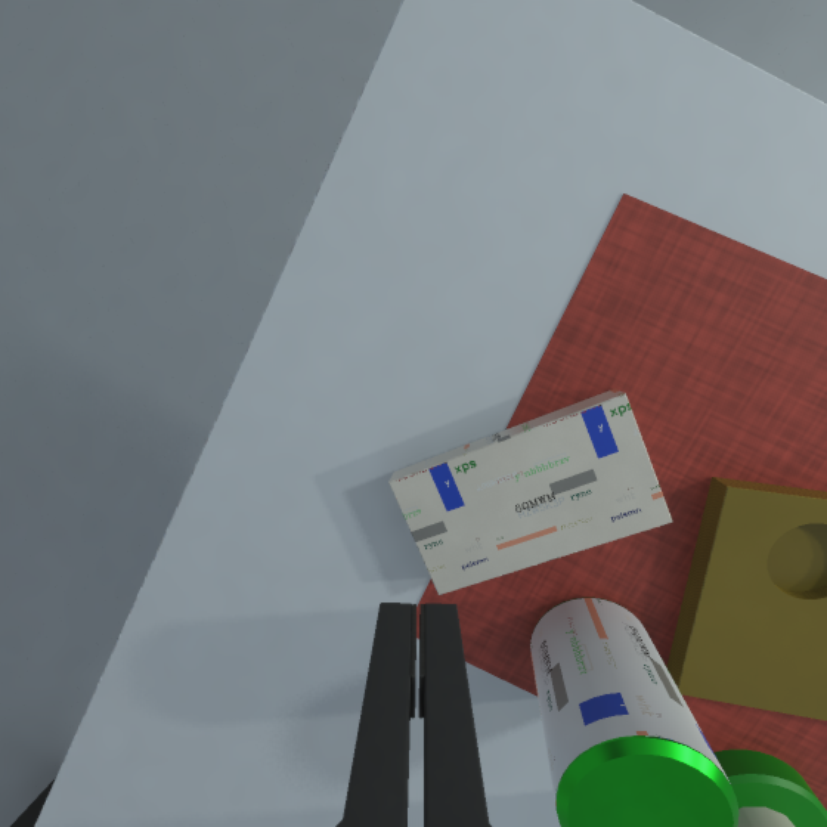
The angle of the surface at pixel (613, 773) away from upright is 90°.
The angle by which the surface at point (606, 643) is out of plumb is 0°.
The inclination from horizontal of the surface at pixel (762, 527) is 0°.
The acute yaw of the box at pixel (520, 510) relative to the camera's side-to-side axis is 23°.
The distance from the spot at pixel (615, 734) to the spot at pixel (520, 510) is 111 mm.
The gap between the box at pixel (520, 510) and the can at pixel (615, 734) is 38 mm.
